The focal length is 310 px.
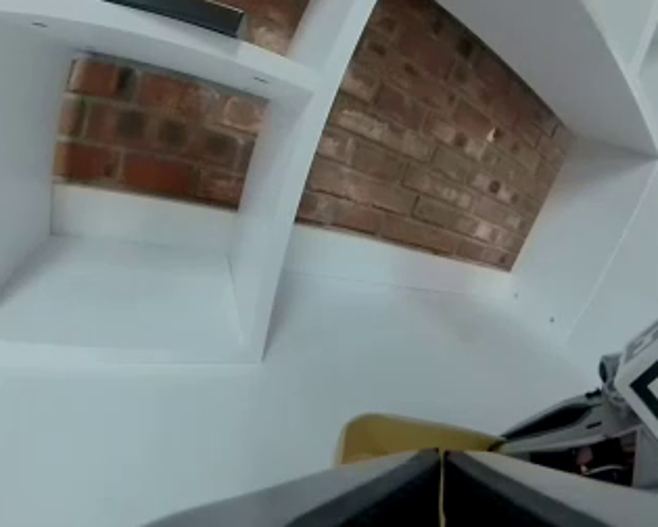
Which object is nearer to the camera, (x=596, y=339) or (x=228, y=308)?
(x=228, y=308)

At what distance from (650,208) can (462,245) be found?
483 millimetres

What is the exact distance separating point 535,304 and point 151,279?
81.8cm

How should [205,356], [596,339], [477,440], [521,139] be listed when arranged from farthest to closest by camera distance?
[521,139] > [596,339] > [205,356] > [477,440]

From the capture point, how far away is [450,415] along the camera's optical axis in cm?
30.3

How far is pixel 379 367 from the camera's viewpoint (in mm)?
363

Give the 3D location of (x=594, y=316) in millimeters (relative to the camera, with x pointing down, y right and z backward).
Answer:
(118, 605, -552)

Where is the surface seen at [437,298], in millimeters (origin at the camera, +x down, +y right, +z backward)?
(73, 228, -646)

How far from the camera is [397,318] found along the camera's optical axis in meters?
0.498

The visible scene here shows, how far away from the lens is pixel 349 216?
648 mm

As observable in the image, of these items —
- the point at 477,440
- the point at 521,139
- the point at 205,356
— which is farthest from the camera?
the point at 521,139

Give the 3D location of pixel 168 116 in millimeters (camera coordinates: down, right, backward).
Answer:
(-220, -252, -475)

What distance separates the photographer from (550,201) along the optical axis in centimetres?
70.0

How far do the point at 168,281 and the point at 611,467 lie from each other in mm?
485

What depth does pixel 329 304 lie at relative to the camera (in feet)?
1.575

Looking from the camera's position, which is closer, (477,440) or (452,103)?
(477,440)

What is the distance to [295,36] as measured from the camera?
0.409 m

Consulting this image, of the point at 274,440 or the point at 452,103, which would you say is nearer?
the point at 274,440

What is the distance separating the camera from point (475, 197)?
738 millimetres

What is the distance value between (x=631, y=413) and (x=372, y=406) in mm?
232

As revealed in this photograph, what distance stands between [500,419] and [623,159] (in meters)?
0.699

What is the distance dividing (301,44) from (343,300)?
0.352 meters

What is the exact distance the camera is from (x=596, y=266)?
0.564 m
